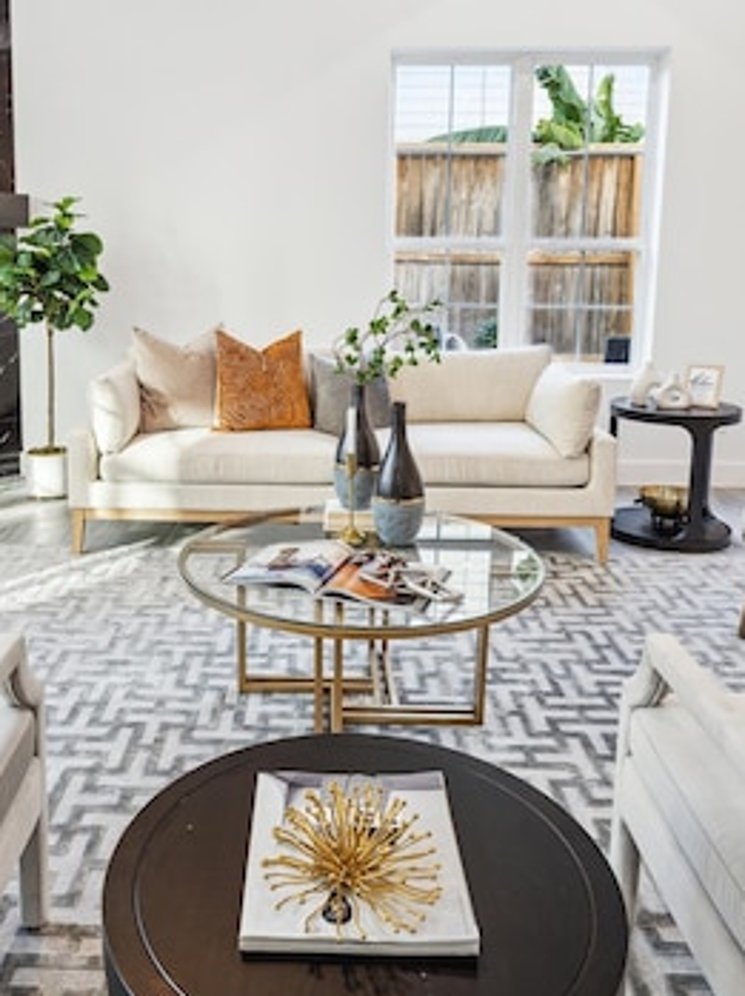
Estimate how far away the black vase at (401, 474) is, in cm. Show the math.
Edges: (399, 401), (398, 548)
True size ≈ 36.9 cm
Size in pixels = √((399 - 398)² + (548 - 401)²) = 147 px
Focal length ≈ 980 px
Depth = focal length × true size / size in pixels = 980 × 36.9 / 147 = 246.0 cm
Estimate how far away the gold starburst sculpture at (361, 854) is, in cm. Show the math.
Edges: (260, 861), (440, 862)
True size ≈ 20.9 cm
Size in pixels = √((440 - 260)² + (862 - 861)²) = 180 px
Depth = focal length × true size / size in pixels = 980 × 20.9 / 180 = 113.8 cm
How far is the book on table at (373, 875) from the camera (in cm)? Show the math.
Edges: (238, 927), (479, 928)
True size ≈ 26.8 cm
Size in pixels = √((479 - 238)² + (928 - 927)²) = 241 px
Depth = focal length × true size / size in pixels = 980 × 26.8 / 241 = 109.0 cm
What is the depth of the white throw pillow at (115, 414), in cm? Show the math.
Edges: (115, 366), (118, 454)
True size ≈ 35.0 cm
Size in pixels = √((118 - 115)² + (454 - 366)²) = 88 px
Depth = focal length × true size / size in pixels = 980 × 35.0 / 88 = 389.8 cm
